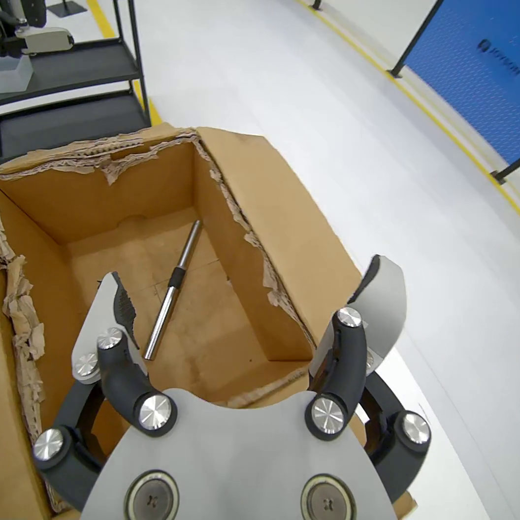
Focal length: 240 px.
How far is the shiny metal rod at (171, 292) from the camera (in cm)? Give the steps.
Real span: about 21.9 cm
Endpoints: (148, 360), (197, 220)
Span in pixels = sqrt((197 - 148)^2 + (360 - 220)^2) = 148 px
Distance = focal length * real span / span in pixels = 240 * 21.9 / 148 = 35.5 cm
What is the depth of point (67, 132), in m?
1.196
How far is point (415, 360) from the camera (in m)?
1.120
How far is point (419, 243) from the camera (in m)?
1.427
